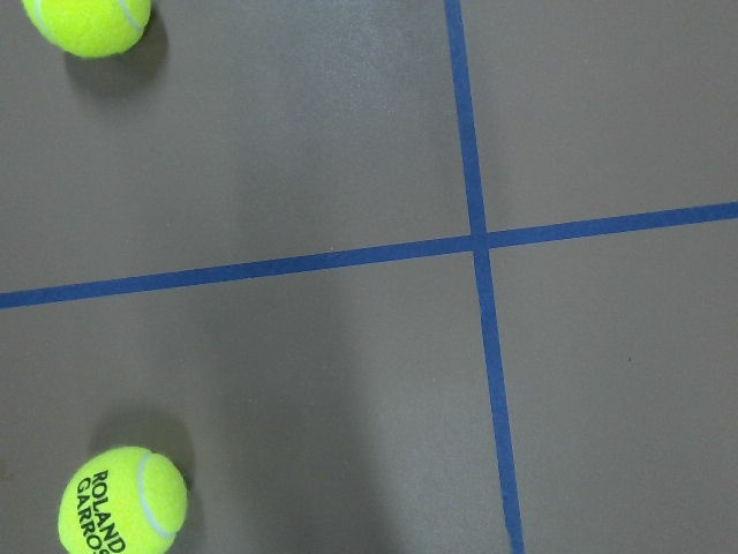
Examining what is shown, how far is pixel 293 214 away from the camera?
342 millimetres

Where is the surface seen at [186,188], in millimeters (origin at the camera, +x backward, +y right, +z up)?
(-345, -119, 56)

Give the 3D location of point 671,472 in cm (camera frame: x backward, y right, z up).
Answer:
(-33.3, 19.0, -12.4)

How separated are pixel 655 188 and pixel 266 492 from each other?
313 millimetres

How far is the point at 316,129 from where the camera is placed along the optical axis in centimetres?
34.0

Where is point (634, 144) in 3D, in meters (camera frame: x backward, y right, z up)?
(-0.331, 0.165, 0.081)

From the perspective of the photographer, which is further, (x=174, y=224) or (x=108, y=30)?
(x=174, y=224)

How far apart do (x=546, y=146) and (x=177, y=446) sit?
1.001 ft

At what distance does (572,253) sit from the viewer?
333 mm

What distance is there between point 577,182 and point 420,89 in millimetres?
115

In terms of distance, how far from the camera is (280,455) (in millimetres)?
344

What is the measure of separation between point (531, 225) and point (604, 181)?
53mm

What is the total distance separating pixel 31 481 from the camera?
0.352m

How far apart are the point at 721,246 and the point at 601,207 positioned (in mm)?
78

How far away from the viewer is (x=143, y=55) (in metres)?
0.344

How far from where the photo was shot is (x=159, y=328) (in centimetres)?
34.7

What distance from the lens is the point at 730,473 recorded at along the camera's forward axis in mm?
331

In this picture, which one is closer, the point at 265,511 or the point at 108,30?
the point at 108,30

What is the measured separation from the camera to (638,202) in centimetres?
33.1

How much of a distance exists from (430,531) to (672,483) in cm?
15.5
